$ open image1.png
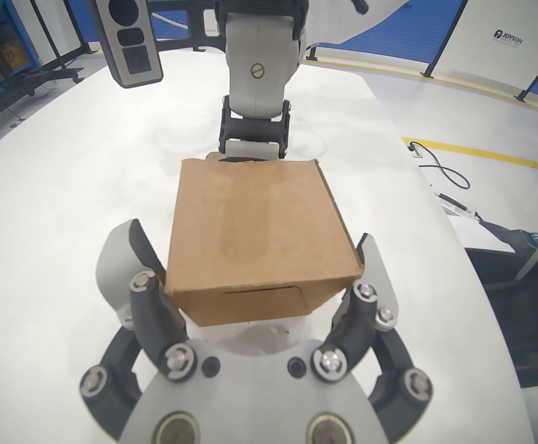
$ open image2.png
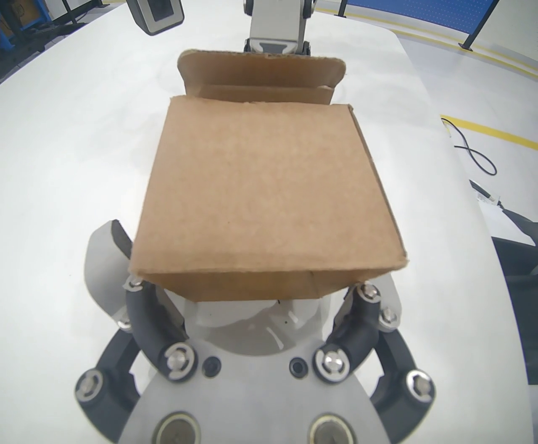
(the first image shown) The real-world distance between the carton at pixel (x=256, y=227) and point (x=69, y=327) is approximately 15cm.
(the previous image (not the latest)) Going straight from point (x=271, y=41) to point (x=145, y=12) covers 9cm.
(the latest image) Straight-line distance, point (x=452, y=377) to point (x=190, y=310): 16cm.
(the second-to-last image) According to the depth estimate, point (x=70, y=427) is 10cm from the camera.
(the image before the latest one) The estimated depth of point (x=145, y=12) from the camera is 12cm.
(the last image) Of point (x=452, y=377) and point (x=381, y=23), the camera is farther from point (x=381, y=23).
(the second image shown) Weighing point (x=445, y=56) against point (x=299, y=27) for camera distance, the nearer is point (x=299, y=27).
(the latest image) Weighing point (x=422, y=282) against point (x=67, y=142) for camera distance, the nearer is point (x=422, y=282).
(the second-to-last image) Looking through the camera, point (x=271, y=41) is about 11cm away.
